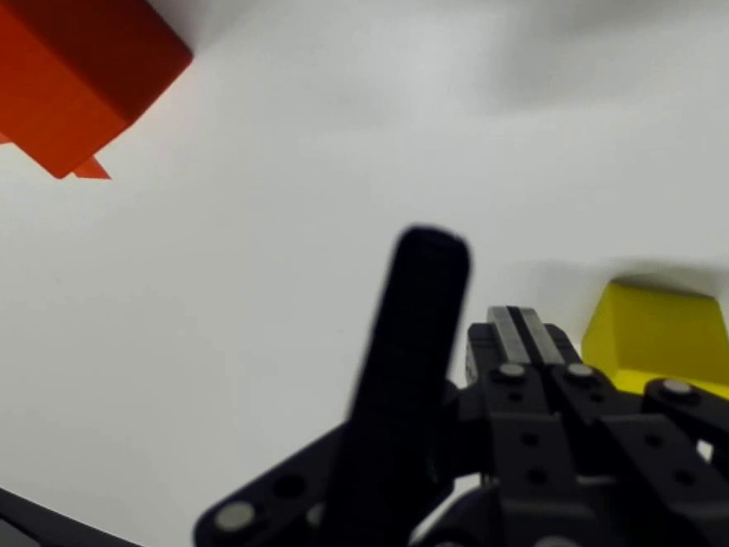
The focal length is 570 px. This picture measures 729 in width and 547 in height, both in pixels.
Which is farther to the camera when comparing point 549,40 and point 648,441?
point 549,40

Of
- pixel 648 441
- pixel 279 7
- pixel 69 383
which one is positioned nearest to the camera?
pixel 648 441

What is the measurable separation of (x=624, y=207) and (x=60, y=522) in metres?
4.580

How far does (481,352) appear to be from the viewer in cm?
13.9

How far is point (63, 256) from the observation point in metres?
0.342

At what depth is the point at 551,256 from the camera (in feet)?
0.845

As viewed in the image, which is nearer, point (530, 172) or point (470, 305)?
point (530, 172)

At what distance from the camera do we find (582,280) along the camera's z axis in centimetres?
26.3

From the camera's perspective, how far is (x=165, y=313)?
36.1cm

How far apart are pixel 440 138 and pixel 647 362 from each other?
124 millimetres

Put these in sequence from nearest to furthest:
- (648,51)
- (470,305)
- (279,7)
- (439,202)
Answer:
(648,51) < (279,7) < (439,202) < (470,305)

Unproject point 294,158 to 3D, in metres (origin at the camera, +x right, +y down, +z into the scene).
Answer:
(-0.030, -0.050, 0.251)

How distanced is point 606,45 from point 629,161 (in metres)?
0.048

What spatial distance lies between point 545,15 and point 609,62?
2.8cm

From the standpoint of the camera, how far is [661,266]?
246mm

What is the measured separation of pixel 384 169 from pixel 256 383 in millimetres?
212

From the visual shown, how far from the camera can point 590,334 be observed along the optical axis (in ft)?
0.913

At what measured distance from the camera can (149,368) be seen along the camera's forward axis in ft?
1.366

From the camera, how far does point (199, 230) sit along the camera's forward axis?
299 mm

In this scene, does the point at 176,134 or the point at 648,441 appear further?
the point at 176,134

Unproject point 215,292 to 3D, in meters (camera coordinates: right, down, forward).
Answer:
(-0.085, 0.011, 0.334)

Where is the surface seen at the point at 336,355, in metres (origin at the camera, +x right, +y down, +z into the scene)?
(-0.017, 0.051, 0.353)

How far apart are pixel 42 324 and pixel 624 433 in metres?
0.406
